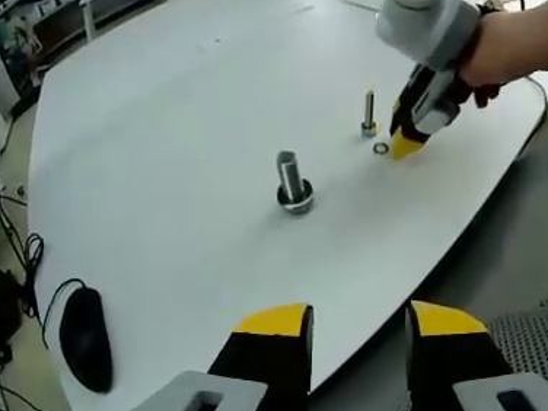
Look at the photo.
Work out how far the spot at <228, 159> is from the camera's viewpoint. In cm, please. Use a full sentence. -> The spot at <228, 159> has a depth from the camera of 37.6cm.
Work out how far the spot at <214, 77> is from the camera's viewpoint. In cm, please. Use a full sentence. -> The spot at <214, 77> has a depth from the camera of 50.0cm.
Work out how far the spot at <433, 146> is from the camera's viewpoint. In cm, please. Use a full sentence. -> The spot at <433, 146> has a depth from the camera of 32.8cm.
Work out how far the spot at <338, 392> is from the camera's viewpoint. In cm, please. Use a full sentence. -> The spot at <338, 392> has a depth from the camera of 21.3cm.
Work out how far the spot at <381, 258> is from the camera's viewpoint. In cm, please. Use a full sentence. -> The spot at <381, 258> has a depth from the camera of 26.7cm.
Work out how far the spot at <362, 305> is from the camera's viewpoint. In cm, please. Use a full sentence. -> The spot at <362, 305> has a depth from the camera of 24.7cm.
